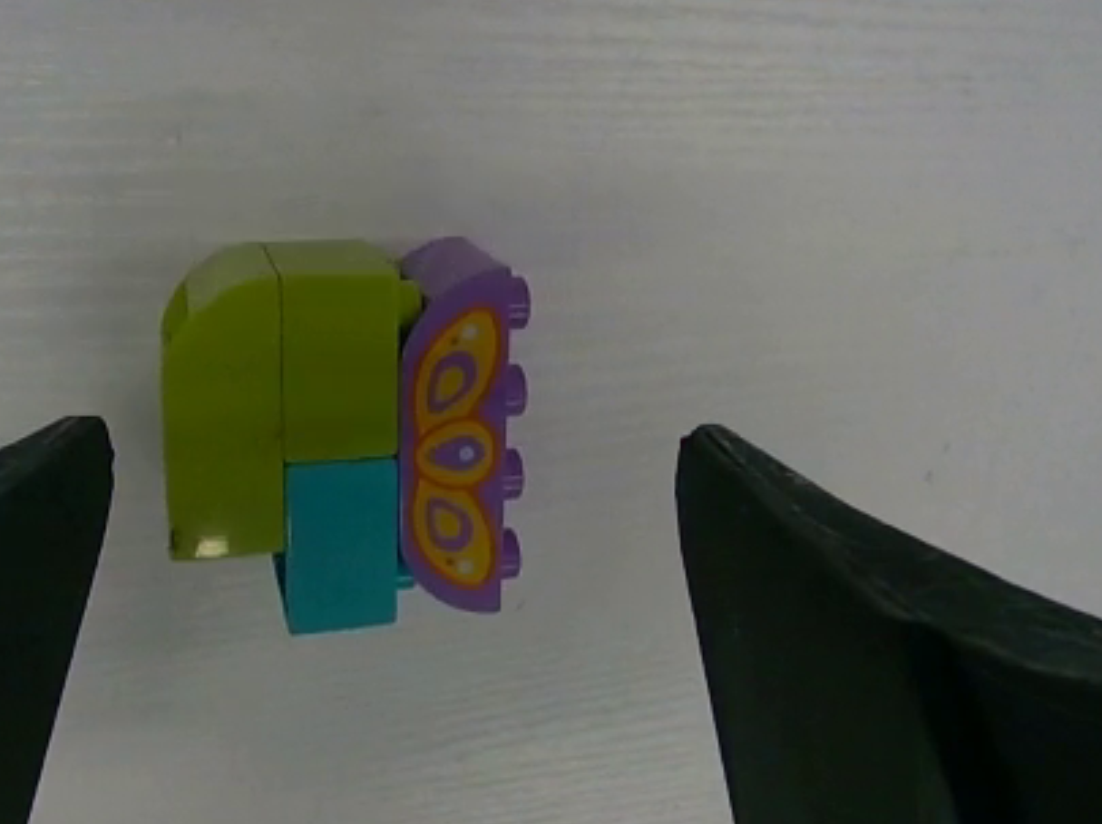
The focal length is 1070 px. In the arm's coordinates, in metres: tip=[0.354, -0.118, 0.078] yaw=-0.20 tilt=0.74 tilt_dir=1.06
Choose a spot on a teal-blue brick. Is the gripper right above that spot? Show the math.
Teal-blue brick: pixel (341, 504)
Where the gripper would land: (349, 400)
Error right in the image ≈ -0.002 m
Error up in the image ≈ -0.018 m
Image right, in the arm's axes = (cos(yaw), sin(yaw)) = (cos(-0.20), sin(-0.20)) = (0.980, -0.199)
Image up, in the arm's axes = (-sin(yaw), cos(yaw)) = (0.199, 0.980)
Move = error right × image right + error up × image up = -0.002 × (0.980, -0.199) + (-0.018) × (0.199, 0.980) = (-0.006, -0.017) m
New position = tip + move = (0.354, -0.118) + (-0.006, -0.017) = (0.348, -0.135) m
Length of the move = √((-0.006)² + (-0.017)²) = 0.018 m
Lined up (within 0.02 m)? 0.018 < 0.02, so yes
